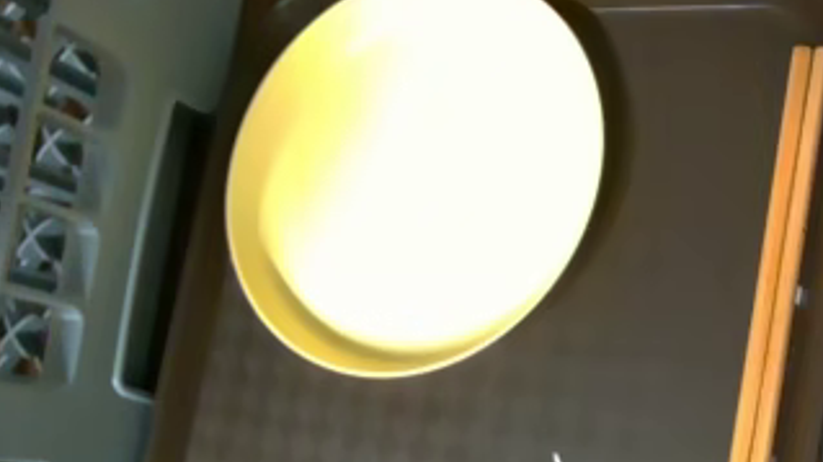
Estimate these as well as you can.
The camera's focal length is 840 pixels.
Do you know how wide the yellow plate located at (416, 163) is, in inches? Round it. 7 in.
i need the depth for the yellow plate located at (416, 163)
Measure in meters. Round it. 0.38 m.
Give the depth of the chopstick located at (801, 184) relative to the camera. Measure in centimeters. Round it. 31 cm.
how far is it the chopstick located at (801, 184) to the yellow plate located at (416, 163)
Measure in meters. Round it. 0.17 m.
